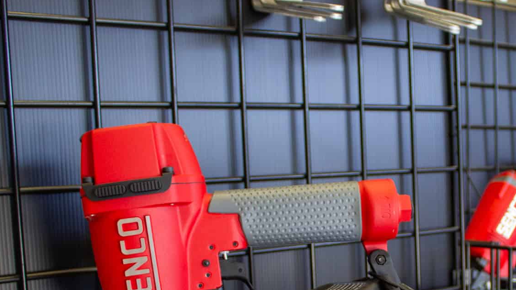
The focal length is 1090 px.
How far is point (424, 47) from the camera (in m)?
1.198
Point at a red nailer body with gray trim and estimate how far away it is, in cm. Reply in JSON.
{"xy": [201, 224], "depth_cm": 85.1}
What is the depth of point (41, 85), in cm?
94.1
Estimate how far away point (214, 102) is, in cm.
103.8
